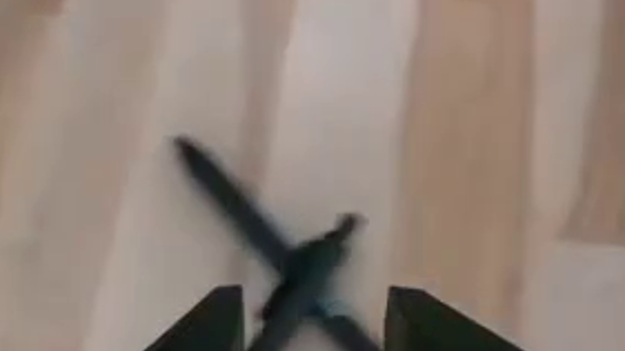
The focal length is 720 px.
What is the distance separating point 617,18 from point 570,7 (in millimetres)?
16

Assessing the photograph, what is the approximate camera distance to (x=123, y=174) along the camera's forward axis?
0.246 m

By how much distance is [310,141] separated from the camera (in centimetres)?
24.9

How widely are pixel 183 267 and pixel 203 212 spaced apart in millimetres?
20

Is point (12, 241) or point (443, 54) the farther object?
point (443, 54)

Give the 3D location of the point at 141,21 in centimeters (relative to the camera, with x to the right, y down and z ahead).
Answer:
(-6.5, -5.9, 27.2)

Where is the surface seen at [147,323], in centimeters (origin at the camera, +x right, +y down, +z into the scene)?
(-5.2, 4.7, 22.5)

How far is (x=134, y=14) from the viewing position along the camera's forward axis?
27.3cm

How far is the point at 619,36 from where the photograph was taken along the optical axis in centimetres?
26.1

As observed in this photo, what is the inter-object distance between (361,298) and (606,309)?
73 mm

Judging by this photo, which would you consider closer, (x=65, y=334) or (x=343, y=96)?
(x=65, y=334)

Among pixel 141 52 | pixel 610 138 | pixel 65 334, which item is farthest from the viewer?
pixel 141 52

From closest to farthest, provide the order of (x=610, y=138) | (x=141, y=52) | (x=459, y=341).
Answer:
(x=459, y=341) < (x=610, y=138) < (x=141, y=52)

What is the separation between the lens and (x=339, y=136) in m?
0.249

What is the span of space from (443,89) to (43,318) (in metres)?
0.155

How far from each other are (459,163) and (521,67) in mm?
43

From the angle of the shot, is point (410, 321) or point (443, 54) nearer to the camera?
point (410, 321)

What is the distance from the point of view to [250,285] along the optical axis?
22.9cm

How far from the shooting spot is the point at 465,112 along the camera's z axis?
0.824 feet

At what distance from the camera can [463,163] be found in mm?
244

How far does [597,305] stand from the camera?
8.79 inches

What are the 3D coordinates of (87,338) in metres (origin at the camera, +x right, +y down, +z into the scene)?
(-0.071, 0.052, 0.223)

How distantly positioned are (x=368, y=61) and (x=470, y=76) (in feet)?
0.118
